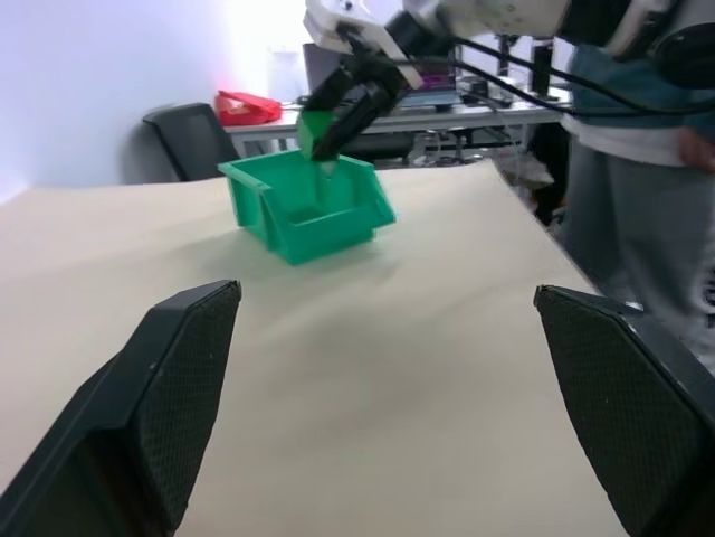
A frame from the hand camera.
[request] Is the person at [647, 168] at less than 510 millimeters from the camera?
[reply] No
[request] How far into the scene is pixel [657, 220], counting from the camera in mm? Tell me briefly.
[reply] Somewhere near 832 millimeters.
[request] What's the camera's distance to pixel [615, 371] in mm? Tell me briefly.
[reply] It's about 72 millimeters away.
